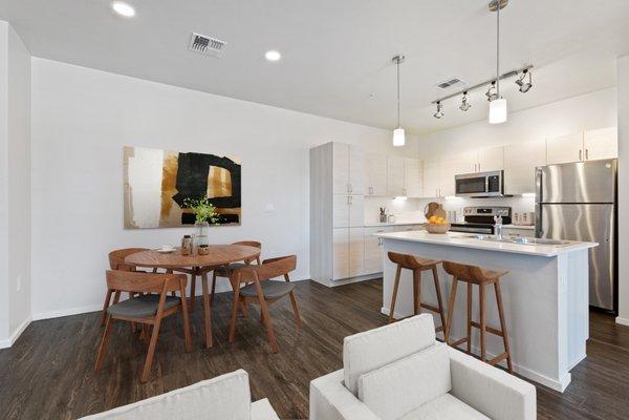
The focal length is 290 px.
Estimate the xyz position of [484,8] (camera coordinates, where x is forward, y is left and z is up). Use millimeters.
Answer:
(2344, -1383, 1629)

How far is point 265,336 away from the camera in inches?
111

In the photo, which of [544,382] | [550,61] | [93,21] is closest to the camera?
[544,382]

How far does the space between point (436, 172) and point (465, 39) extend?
3311 millimetres

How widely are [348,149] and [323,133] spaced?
2.28 ft

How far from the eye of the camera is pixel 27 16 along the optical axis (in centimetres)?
246

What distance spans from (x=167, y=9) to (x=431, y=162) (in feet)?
16.8

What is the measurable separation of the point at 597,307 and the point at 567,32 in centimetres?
311

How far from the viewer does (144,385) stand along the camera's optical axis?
2.04 meters

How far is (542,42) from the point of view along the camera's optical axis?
9.14ft

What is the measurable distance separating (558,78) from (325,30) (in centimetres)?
305

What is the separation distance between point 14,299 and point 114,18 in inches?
106

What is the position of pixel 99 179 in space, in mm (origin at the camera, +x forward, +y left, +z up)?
(3400, 2537, 364)

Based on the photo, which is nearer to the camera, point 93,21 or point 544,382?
point 544,382

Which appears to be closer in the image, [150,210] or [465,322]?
[465,322]

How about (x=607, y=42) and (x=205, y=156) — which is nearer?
(x=607, y=42)

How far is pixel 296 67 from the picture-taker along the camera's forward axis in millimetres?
3330

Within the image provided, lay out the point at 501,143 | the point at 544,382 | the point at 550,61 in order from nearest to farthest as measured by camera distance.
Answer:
the point at 544,382 → the point at 550,61 → the point at 501,143

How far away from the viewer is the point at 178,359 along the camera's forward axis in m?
2.38

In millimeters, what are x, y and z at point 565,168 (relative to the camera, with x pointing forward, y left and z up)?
(3764, -3272, 540)

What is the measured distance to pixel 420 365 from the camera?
4.23 feet

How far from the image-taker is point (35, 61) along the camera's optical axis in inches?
122

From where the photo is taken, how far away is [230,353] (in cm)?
250
